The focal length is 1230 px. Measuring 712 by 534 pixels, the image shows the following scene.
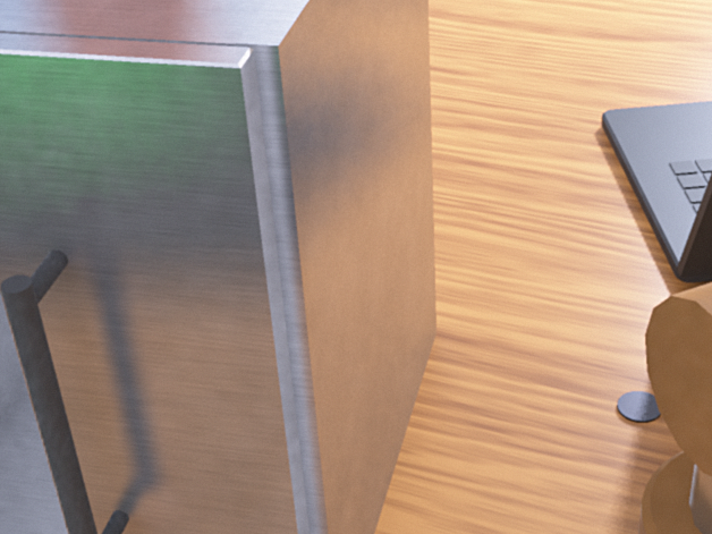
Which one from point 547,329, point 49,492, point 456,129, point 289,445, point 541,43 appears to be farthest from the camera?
point 541,43

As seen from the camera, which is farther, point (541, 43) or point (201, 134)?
point (541, 43)

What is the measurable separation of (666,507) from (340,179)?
23.7 centimetres

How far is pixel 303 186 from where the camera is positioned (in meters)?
0.45

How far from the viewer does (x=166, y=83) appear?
1.324 ft

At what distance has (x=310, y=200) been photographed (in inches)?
17.99

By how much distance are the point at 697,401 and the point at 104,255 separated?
255 millimetres

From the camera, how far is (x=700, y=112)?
95.1 cm

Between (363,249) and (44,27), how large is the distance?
0.18m

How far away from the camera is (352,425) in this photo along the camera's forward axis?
0.56 m

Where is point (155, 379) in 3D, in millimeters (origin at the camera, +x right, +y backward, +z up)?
(-79, -486, -44)

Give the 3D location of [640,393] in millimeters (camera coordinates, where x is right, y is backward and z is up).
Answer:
(164, -709, -73)

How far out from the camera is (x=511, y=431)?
2.272 feet

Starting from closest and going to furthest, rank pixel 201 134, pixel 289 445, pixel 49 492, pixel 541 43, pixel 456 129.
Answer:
pixel 201 134
pixel 289 445
pixel 49 492
pixel 456 129
pixel 541 43

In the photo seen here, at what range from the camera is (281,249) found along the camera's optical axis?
45.1cm

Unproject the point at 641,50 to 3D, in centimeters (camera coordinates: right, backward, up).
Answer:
(24.8, -107.1, 18.8)

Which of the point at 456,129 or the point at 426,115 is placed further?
the point at 456,129

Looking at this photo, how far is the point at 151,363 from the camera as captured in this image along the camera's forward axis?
48.1cm

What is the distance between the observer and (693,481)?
0.58m

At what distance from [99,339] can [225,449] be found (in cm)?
6.8

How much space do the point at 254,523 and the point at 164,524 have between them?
0.04 metres

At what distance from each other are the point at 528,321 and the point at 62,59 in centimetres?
43.1

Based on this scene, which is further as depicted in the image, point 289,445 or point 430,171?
point 430,171
